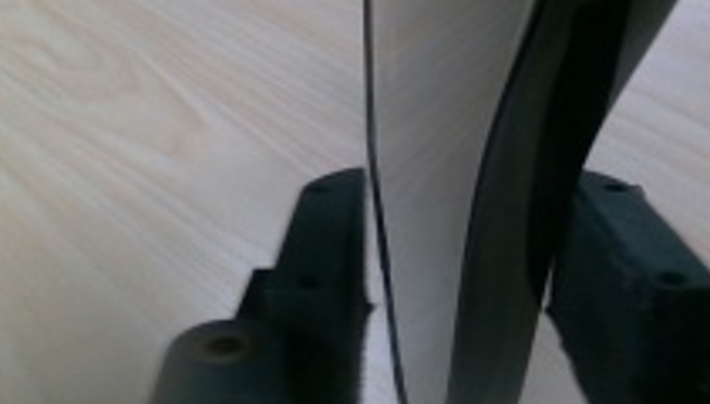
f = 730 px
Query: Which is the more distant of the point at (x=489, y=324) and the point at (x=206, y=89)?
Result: I'd go with the point at (x=206, y=89).
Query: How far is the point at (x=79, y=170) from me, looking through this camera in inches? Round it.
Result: 12 inches, roughly.
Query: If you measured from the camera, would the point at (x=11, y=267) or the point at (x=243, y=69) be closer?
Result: The point at (x=11, y=267) is the nearer one.
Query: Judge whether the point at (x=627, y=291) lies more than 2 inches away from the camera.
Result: yes
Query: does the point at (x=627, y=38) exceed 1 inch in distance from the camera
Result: yes
